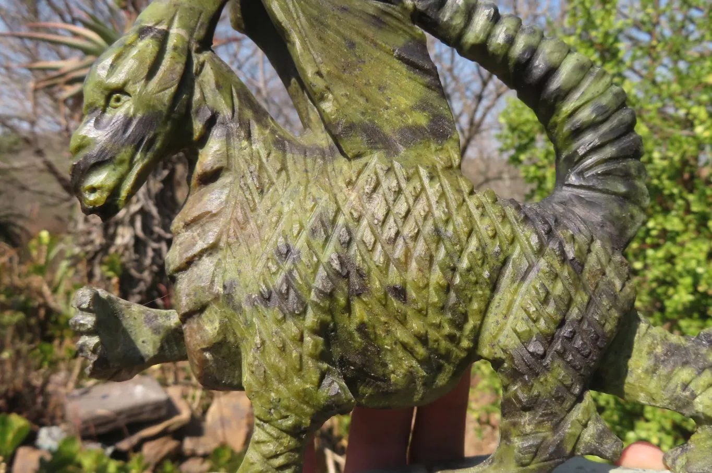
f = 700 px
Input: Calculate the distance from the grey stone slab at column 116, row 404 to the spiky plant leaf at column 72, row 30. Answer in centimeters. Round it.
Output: 117
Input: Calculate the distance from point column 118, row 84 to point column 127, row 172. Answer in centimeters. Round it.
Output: 9
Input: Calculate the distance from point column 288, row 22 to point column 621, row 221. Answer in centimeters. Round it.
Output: 44
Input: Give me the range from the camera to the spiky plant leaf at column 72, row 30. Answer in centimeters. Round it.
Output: 221
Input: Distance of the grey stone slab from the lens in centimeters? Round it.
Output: 196
